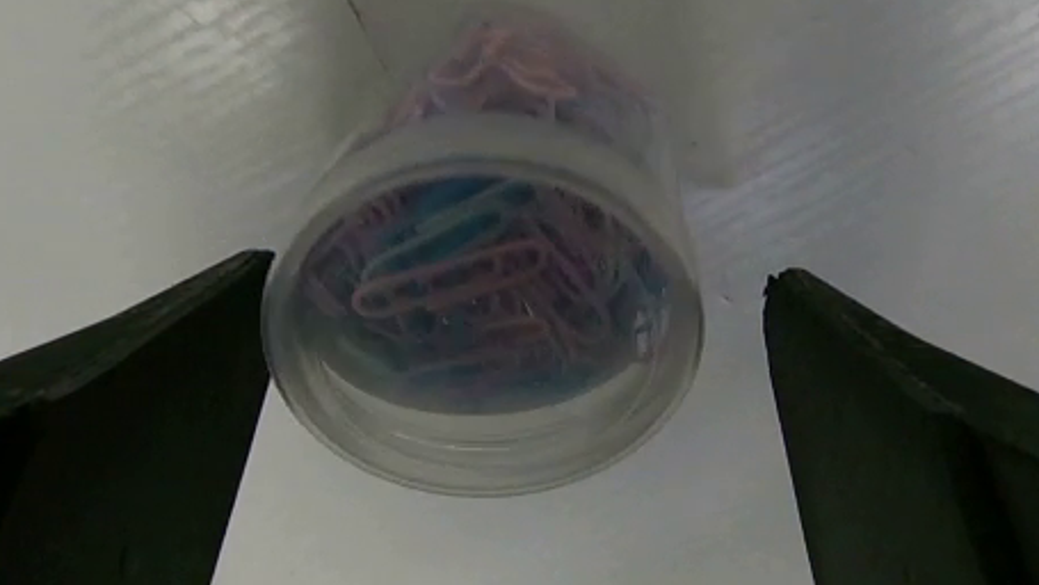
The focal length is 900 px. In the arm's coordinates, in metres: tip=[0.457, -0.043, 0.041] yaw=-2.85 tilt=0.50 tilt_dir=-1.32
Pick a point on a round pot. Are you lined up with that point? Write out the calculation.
Round pot: pixel (482, 330)
Spot straight below the gripper: (518, 277)
Offset right in the image ≈ -0.005 m
Offset up in the image ≈ 0.001 m
Image right, in the arm's axes = (cos(yaw), sin(yaw)) = (cos(-2.85), sin(-2.85)) = (-0.958, -0.287)
Image up, in the arm's axes = (-sin(yaw), cos(yaw)) = (0.287, -0.958)
Move = offset right * image right + offset up * image up = -0.005 * (-0.958, -0.287) + 0.001 * (0.287, -0.958) = (0.005, 0.000) m
New position = tip + move = (0.457, -0.043) + (0.005, 0.000) = (0.462, -0.043) m
Length of the move = sqrt(0.005^2 + 0.000^2) = 0.005 m
Lined up (within 0.02 m)? 0.005 < 0.02, so yes
